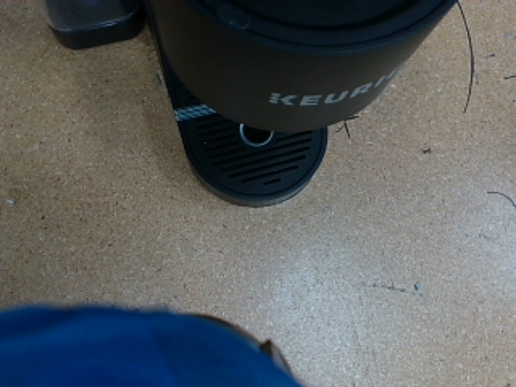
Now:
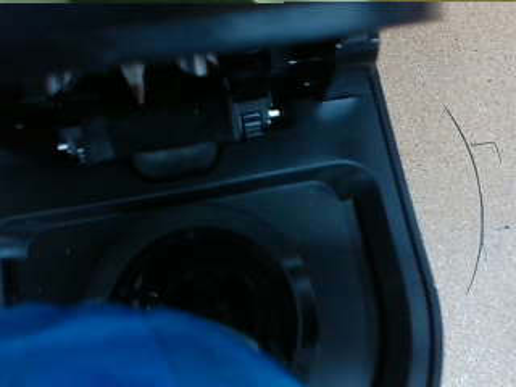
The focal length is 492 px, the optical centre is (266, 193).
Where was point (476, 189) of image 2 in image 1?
[464, 25]
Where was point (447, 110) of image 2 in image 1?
out of view
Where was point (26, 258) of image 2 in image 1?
out of view
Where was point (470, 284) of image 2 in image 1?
[466, 104]
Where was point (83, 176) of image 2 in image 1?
out of view
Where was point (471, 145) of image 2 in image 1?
out of view
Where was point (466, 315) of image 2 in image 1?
[466, 130]
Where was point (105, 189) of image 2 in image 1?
out of view
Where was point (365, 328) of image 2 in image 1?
out of view
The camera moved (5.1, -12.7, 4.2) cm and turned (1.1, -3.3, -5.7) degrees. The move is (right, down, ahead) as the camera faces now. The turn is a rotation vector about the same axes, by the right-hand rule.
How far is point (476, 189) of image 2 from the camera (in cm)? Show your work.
Same point in image 1: (464, 25)
Lens distortion: small
Without the rotation = (464, 25) rotated by (-1.1, 3.3, 5.7) degrees = (512, 53)
Shift in y = 53 − 189 = -136 px
Pixels from centre = 53 − 193 = -140 px
Depth = (focal length × move down − pixels from centre × move ahead) ÷ shift = (492 × (-12.7) − (-140) × 4.2) ÷ (-136) = (-6248.4 − (-588)) ÷ (-136) = -5660.4 ÷ (-136) = 41.6 cm
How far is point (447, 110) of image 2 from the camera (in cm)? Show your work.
Same point in image 1: out of view, so can't triangulate
Depth ≈ 43.4 cm
